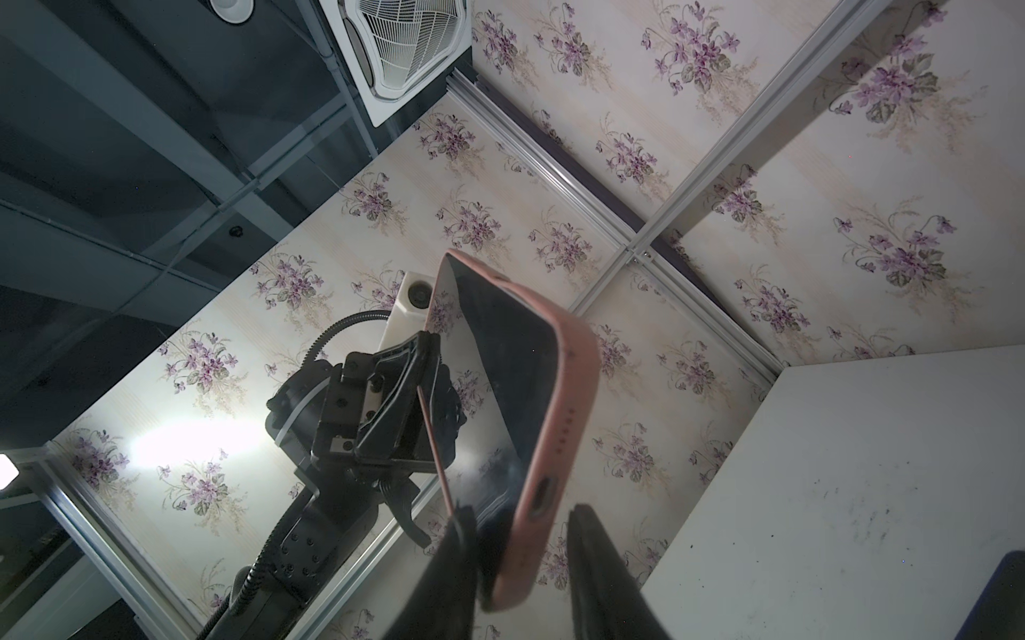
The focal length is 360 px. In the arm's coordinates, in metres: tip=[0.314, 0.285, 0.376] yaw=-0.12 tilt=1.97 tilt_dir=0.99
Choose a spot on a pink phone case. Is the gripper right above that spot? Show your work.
Pink phone case: at (559, 414)
Where the gripper would land: (515, 522)
Offset right in the image ≈ 0.027 m
Offset up in the image ≈ -0.024 m (as if seen from straight overhead; perspective puts the point's pixel above the landing spot)
Image right, in the arm's axes = (cos(yaw), sin(yaw)) = (cos(-0.12), sin(-0.12)) = (0.993, -0.120)
Image up, in the arm's axes = (-sin(yaw), cos(yaw)) = (0.120, 0.993)
Move = offset right * image right + offset up * image up = 0.027 * (0.993, -0.120) + (-0.024) * (0.120, 0.993) = (0.024, -0.027) m
Target = tip + move = (0.314, 0.285) + (0.024, -0.027) = (0.338, 0.258) m
Distance to move = sqrt(0.024^2 + (-0.027)^2) = 0.036 m
Lined up (within 0.02 m)? 0.036 >= 0.02, so no
